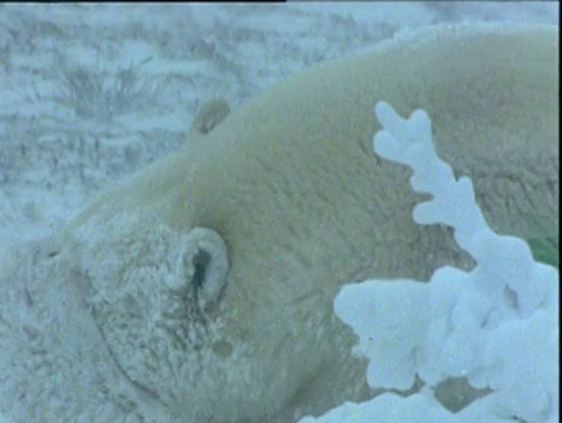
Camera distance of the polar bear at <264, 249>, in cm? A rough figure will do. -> About 194 cm.
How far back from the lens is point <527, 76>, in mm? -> About 1838 mm.
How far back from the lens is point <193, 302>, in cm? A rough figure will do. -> About 197 cm.
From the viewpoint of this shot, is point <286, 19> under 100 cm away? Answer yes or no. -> No.
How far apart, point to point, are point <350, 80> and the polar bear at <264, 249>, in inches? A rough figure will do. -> About 10 in.
